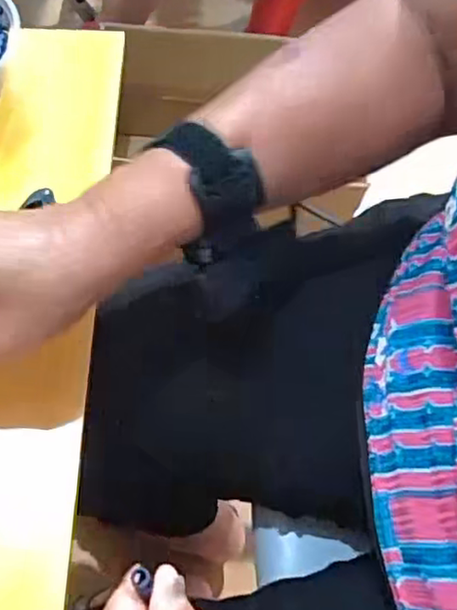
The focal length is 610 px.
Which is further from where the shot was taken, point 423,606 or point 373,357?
point 373,357

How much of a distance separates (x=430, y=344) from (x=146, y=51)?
0.692 meters

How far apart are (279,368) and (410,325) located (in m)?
0.095

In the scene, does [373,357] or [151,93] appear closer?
[373,357]

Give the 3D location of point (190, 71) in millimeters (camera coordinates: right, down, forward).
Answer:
(-57, -351, 888)

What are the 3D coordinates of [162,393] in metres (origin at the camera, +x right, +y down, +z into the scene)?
(-0.042, 0.052, 0.379)

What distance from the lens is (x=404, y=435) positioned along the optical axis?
0.306 meters

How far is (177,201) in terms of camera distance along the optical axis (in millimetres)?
287

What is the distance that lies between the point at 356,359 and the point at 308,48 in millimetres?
181

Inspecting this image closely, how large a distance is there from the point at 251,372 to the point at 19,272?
0.172m

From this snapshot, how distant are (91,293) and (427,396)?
0.156 meters

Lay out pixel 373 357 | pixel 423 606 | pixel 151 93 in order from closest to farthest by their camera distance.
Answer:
pixel 423 606 < pixel 373 357 < pixel 151 93

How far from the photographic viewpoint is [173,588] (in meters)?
0.270

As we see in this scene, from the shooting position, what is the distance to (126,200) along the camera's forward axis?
281 mm

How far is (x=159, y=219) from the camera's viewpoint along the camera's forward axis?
28.5 cm

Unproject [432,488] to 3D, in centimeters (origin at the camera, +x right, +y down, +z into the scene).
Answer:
(8.2, 7.4, 28.8)

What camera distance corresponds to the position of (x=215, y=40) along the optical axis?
2.777ft

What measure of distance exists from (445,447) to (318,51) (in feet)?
0.618

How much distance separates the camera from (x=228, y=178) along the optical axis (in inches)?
11.61

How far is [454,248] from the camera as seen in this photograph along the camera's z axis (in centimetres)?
26.1

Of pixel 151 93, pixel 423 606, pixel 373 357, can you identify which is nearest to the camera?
pixel 423 606

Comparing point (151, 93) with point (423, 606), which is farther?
point (151, 93)

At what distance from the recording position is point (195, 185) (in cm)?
28.9
